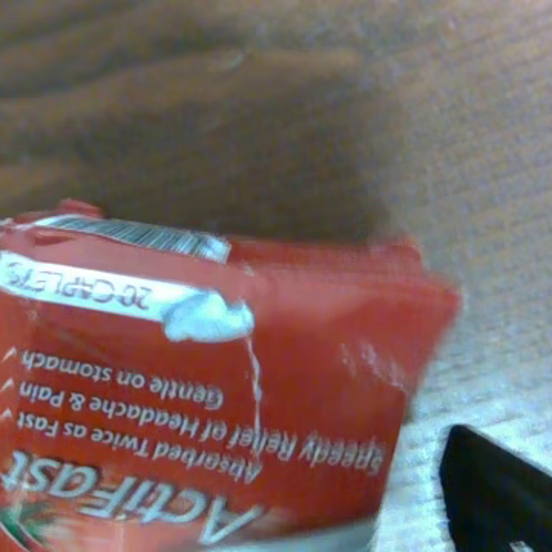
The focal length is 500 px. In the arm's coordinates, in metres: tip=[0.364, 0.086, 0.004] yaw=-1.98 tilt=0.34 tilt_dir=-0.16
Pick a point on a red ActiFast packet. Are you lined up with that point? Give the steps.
Red ActiFast packet: at (207, 384)
Spot straight below the gripper: (206, 453)
Gap right in the image: about 0.003 m
Gap up in the image: about 0.022 m
Image right, in the arm's axes = (cos(yaw), sin(yaw)) = (cos(-1.98), sin(-1.98)) = (-0.398, -0.917)
Image up, in the arm's axes = (-sin(yaw), cos(yaw)) = (0.917, -0.398)
Move = gap right * image right + gap up * image up = 0.003 * (-0.398, -0.917) + 0.022 * (0.917, -0.398) = (0.019, -0.012) m
Target = tip + move = (0.364, 0.086) + (0.019, -0.012) = (0.383, 0.074) m
Length of the move = sqrt(0.019^2 + (-0.012)^2) = 0.022 m
Lined up (within 0.02 m)? 0.022 >= 0.02, so no
